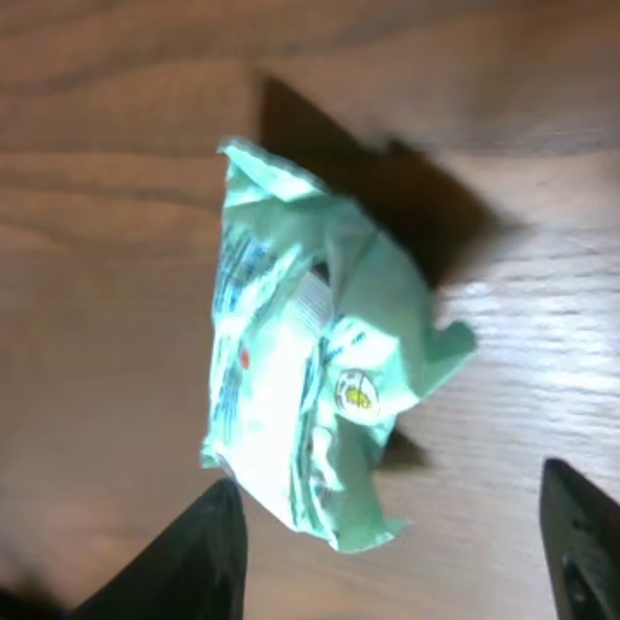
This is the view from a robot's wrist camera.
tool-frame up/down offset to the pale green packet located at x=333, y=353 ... up by 1.3 cm
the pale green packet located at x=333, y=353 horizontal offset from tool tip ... left by 0.9 cm
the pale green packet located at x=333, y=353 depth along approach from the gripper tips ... 3.2 cm
